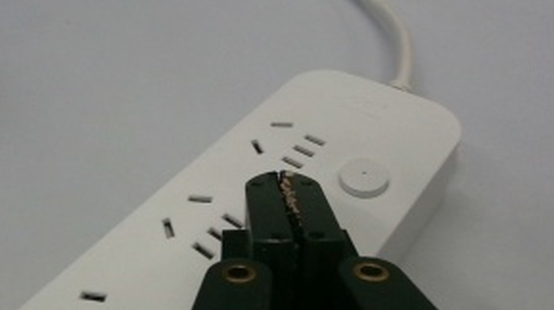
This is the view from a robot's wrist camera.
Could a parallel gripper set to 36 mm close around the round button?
Yes.
